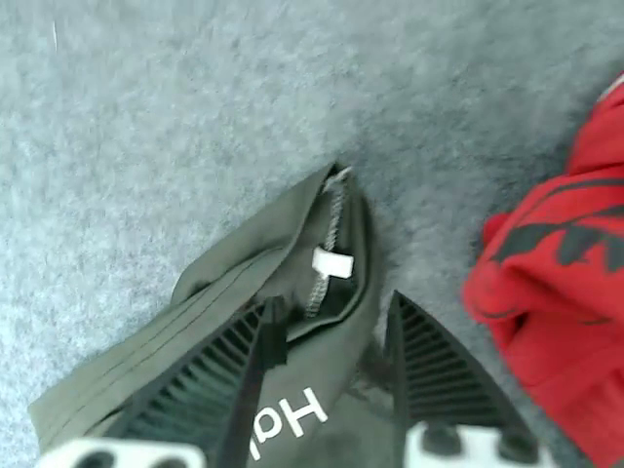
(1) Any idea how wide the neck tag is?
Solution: 1.2 centimetres or so.
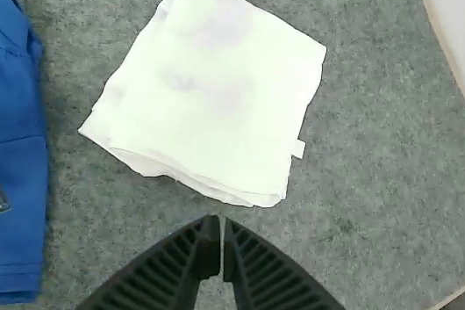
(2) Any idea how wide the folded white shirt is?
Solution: 15.9 centimetres or so.
